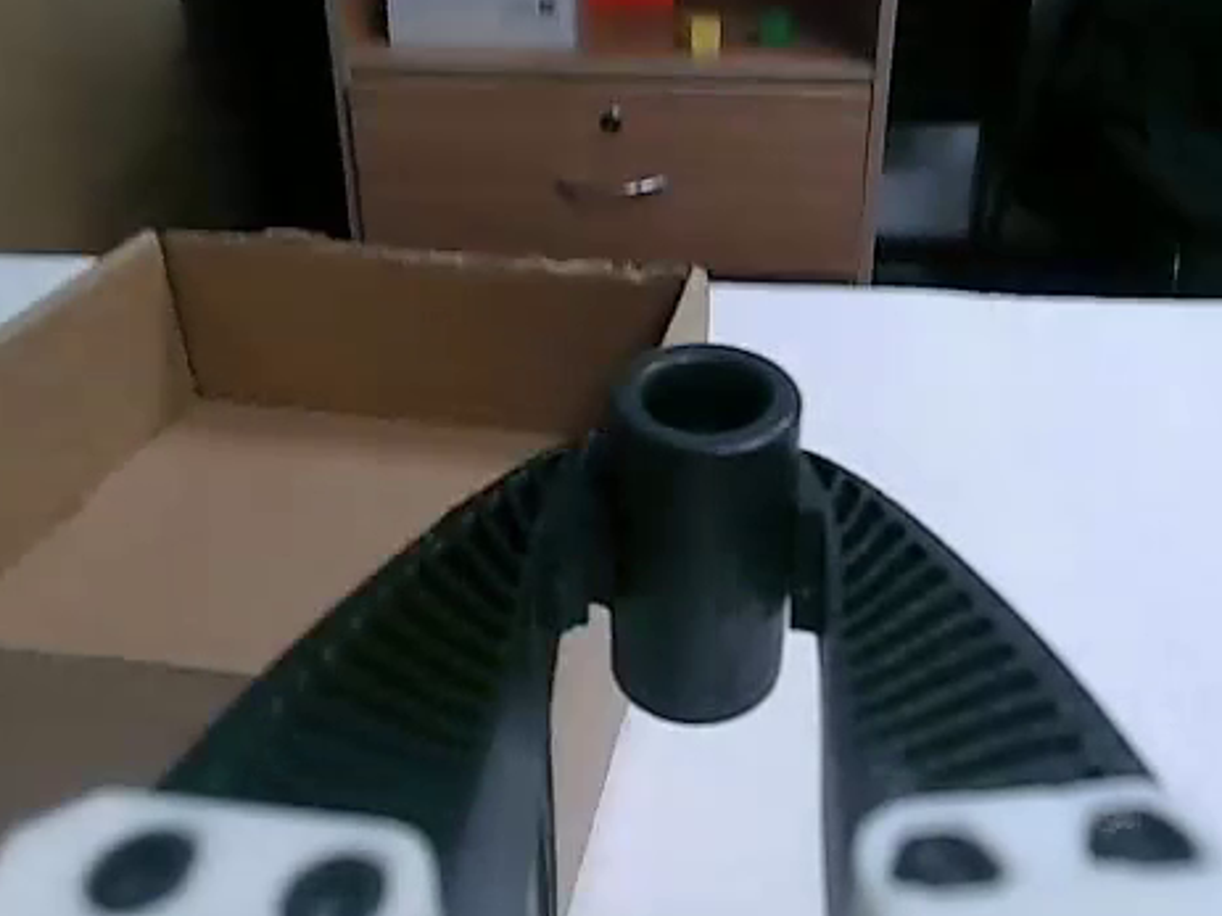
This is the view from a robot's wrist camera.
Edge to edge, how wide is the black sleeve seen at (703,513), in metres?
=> 0.019 meters
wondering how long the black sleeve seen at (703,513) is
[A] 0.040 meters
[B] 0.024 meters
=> A
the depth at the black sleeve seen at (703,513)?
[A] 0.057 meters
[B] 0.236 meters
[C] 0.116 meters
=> C
